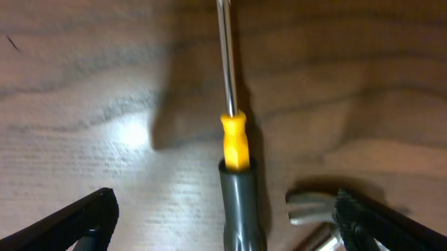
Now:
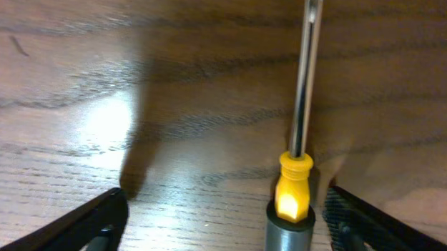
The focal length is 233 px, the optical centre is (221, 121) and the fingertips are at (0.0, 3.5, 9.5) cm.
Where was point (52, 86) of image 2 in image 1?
[43, 74]
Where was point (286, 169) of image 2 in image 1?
[226, 127]
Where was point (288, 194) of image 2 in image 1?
[230, 147]
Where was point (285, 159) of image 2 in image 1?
[224, 118]
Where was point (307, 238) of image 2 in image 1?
[252, 182]
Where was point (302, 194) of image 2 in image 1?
[238, 143]
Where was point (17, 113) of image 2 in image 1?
[17, 98]
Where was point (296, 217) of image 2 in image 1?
[238, 165]
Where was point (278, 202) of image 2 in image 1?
[225, 156]
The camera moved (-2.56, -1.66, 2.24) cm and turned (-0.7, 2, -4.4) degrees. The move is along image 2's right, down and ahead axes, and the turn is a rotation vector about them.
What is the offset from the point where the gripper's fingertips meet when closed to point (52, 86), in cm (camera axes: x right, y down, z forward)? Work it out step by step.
Match in image 1: (43, 74)
Lens distortion: small
Without the rotation = (43, 74) rotated by (0.7, -2, 4.4) degrees = (34, 55)
Disparity in y = 55 - 86 = -31 px
Pixels from centre = 55 - 121 = -66 px
Depth = (focal length × move down - pixels from centre × move ahead) / disparity = (233 × (-1.66) - (-66) × 2.24) / (-31) = (-386.78 - (-147.84)) / (-31) = -238.94 / (-31) = 7.7 cm
Right of the camera = (x - centre x) × depth / focal length = (52 - 221) × 7.7 / 233 = -5.6 cm
Down from the camera = (y - centre y) × depth / focal length = (86 - 121) × 7.7 / 233 = -1.2 cm
Offset = (right, down, depth) - fingertips = (-5.6, -1.2, 7.7) - (0.0, 3.5, 9.5) = (-5.6, -4.7, -1.8) cm
Between the fingers? no
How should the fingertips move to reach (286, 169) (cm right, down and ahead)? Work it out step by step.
Match in image 1: (226, 127)
Lens distortion: small
Without the rotation = (226, 127) rotated by (0.7, -2, 4.4) degrees = (218, 124)
Disparity in x = 218 - 286 = -68 px
Pixels from centre = 218 - 221 = -3 px
Depth = (focal length × move right - pixels from centre × move ahead) / disparity = (233 × (-2.56) - (-3) × 2.24) / (-68) = (-596.48 - (-6.72)) / (-68) = -589.76 / (-68) = 8.7 cm
Right of the camera = (x - centre x) × depth / focal length = (286 - 221) × 8.7 / 233 = 2.4 cm
Down from the camera = (y - centre y) × depth / focal length = (169 - 121) × 8.7 / 233 = 1.8 cm
Offset = (right, down, depth) - fingertips = (2.4, 1.8, 8.7) - (0.0, 3.5, 9.5) = (2.4, -1.7, -0.8) cm
Between the fingers? no
